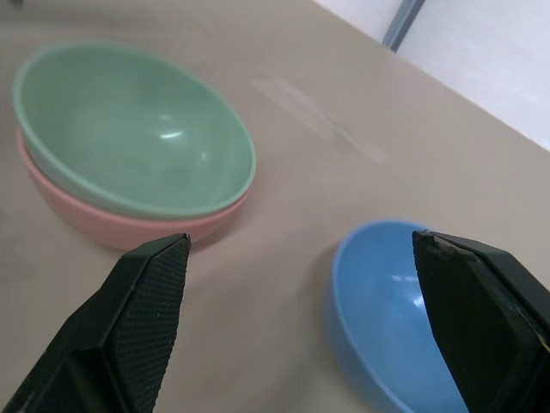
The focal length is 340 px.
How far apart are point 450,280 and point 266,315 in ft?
0.506

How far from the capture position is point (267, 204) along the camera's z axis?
280 millimetres

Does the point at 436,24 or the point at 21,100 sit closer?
the point at 21,100

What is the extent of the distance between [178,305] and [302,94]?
39.2 centimetres

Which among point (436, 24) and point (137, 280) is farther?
point (436, 24)

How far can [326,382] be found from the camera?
0.199 meters

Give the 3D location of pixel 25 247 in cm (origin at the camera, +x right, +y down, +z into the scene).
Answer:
(-14.1, 2.4, 19.3)

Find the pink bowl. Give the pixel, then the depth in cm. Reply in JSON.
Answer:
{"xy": [111, 223], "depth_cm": 17.1}

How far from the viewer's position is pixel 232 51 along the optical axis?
17.78 inches

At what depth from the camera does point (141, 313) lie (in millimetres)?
67

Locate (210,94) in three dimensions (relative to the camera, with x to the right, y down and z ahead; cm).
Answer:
(-4.6, -8.5, 25.8)

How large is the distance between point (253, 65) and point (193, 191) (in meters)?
0.258

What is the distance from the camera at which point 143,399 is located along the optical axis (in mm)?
68

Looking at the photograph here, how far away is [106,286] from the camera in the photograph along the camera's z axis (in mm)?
68

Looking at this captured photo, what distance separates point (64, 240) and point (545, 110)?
0.873m

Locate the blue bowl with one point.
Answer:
(387, 300)

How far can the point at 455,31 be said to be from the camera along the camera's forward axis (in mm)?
762

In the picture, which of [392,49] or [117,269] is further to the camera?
[392,49]

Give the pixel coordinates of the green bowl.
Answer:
(130, 130)

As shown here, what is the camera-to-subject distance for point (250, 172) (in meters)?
0.226
